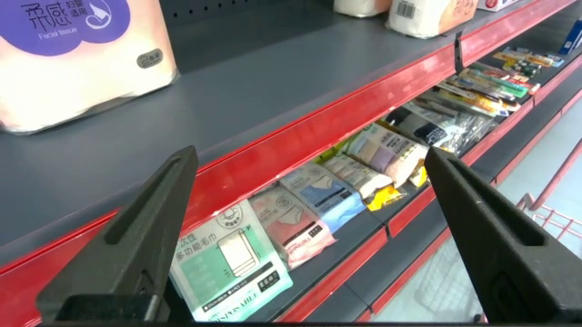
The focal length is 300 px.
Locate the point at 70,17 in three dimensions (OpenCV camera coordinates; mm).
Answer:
(-168, -116, 224)

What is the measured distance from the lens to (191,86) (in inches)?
12.05

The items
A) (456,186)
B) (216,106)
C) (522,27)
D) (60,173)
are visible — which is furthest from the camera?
(522,27)

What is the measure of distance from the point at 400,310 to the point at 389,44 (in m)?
0.948

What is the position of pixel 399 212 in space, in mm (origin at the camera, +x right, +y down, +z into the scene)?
(262, 103, 715)

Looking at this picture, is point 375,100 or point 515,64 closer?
point 375,100

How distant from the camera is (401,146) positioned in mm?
757

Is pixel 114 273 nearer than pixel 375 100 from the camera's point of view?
Yes

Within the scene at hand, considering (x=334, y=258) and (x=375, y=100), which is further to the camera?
(x=334, y=258)

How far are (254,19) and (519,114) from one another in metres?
1.005

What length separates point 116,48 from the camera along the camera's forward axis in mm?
253

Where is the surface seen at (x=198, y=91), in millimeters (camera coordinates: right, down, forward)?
(-93, -79, 297)

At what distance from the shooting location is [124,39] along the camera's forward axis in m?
0.253

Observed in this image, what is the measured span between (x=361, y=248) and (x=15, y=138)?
0.594 metres

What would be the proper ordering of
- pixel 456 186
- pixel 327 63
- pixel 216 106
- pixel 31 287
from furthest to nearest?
pixel 327 63, pixel 216 106, pixel 31 287, pixel 456 186

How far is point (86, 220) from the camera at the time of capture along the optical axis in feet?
0.608

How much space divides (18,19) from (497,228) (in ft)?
1.000

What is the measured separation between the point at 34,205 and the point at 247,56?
0.844ft

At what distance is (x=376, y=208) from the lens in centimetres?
71.4

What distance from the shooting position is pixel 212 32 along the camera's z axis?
42.9 cm

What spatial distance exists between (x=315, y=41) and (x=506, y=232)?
36.2 centimetres

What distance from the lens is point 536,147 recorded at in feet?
5.273

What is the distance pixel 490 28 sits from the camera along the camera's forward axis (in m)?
0.439
